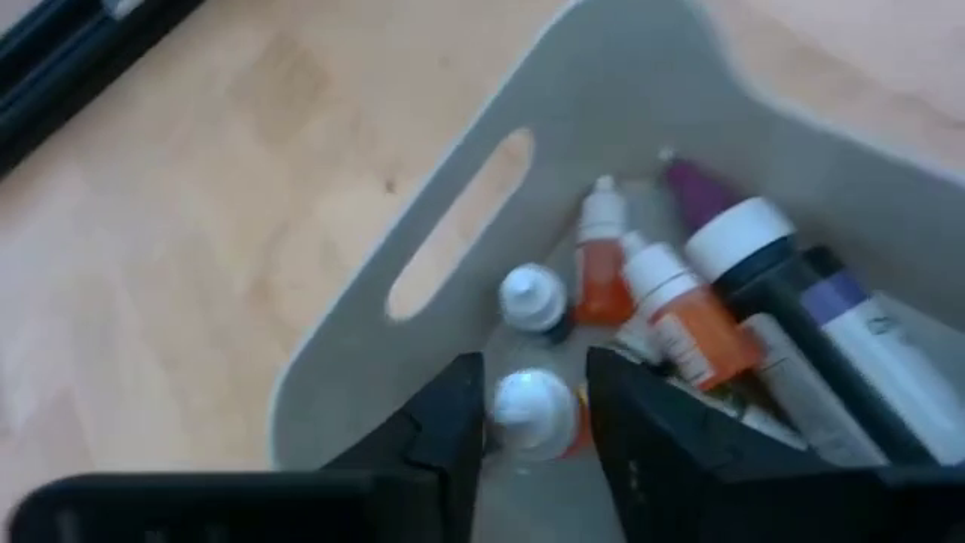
> Determine the axial distance between the fingertips and the white cap at column 751, row 225. A rough figure will do.
around 3 centimeters
> What left-right and up-down translation of the end effector aligns it with the white cap at column 751, row 225, leaving depth alone? A rough figure will do.
right 6 centimeters, then up 2 centimeters
